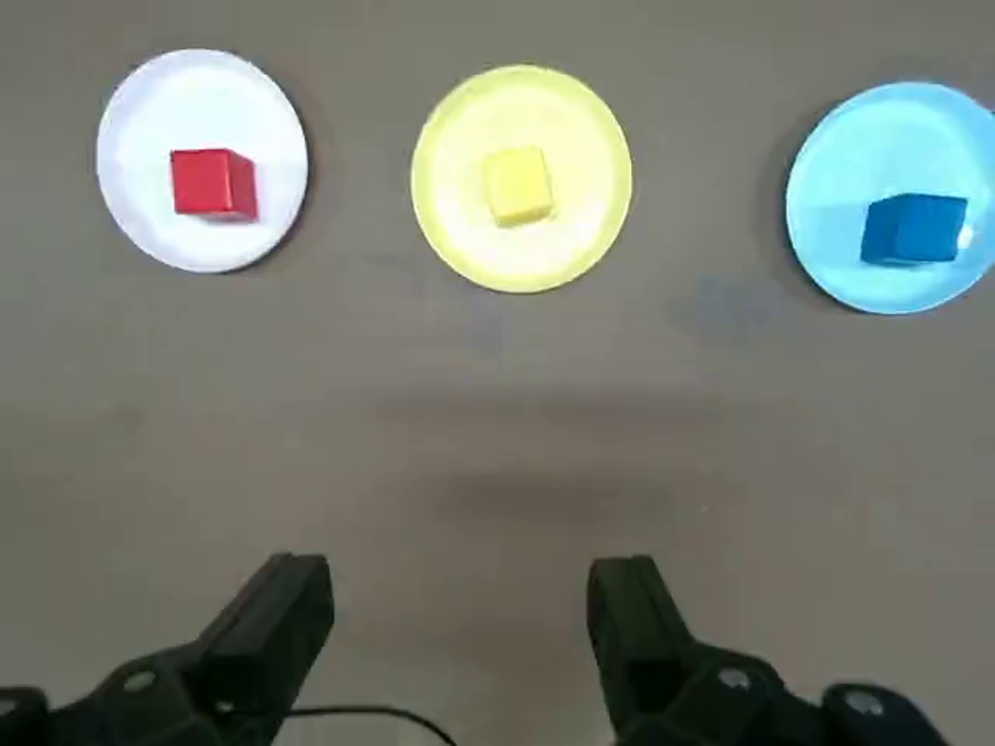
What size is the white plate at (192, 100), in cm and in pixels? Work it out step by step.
Actual size ≈ 18.6 cm
Edges: (202, 50), (202, 271)
Size in pixels = 271 − 50 = 221 px
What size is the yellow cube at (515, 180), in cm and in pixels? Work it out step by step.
Actual size ≈ 5.9 cm
Edges: (508, 150), (526, 221)
Size in pixels = √((526 − 508)² + (221 − 150)²) = 73 px
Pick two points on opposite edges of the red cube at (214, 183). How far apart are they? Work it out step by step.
Actual size ≈ 5.3 cm
Edges: (214, 149), (214, 216)
Size in pixels = 216 − 149 = 67 px
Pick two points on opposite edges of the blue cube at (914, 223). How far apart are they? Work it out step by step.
Actual size ≈ 5.3 cm
Edges: (914, 195), (914, 263)
Size in pixels = 263 − 195 = 68 px
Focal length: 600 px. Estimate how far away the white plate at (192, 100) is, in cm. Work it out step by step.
Distance from the camera = focal length × actual size ÷ size in pixels = 600 × 18.6 ÷ 221 = 50.5 cm
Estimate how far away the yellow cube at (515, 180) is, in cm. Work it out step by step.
Distance from the camera = focal length × actual size ÷ size in pixels = 600 × 5.9 ÷ 73 = 48.5 cm
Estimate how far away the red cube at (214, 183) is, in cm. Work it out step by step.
Distance from the camera = focal length × actual size ÷ size in pixels = 600 × 5.3 ÷ 67 = 47.5 cm
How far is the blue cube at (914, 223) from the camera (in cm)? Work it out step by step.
Distance from the camera = focal length × actual size ÷ size in pixels = 600 × 5.3 ÷ 68 = 46.8 cm
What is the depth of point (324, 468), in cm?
55.6
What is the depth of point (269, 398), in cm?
55.0
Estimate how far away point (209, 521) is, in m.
0.568
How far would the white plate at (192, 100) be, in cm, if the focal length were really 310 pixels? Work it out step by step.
Distance from the camera = focal length × actual size ÷ size in pixels = 310 × 18.6 ÷ 221 = 26.1 cm
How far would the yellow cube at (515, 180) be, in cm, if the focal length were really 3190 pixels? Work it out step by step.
Distance from the camera = focal length × actual size ÷ size in pixels = 3190 × 5.9 ÷ 73 = 257.8 cm
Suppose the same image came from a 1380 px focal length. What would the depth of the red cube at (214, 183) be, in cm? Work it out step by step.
Distance from the camera = focal length × actual size ÷ size in pixels = 1380 × 5.3 ÷ 67 = 109.2 cm
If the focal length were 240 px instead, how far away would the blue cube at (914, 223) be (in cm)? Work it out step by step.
Distance from the camera = focal length × actual size ÷ size in pixels = 240 × 5.3 ÷ 68 = 18.7 cm
